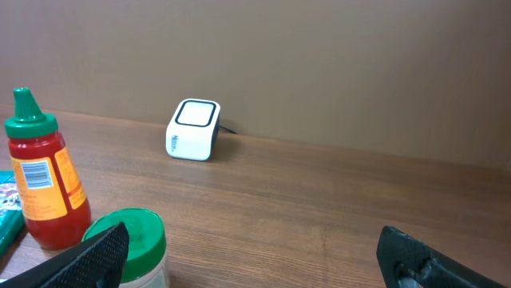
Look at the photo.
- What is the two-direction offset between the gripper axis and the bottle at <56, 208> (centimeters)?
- Left: 21.0 centimeters; down: 10.5 centimeters
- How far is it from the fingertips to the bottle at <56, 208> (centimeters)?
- 27.7 centimeters
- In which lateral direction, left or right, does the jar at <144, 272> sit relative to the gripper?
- Left
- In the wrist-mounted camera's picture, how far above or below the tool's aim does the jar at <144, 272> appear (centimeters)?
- Down: 10.5 centimeters
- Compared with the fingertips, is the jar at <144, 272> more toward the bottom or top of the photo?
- Bottom
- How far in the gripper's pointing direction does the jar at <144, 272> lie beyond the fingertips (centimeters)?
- 6.9 centimeters
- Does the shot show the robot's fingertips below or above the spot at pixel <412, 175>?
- Below
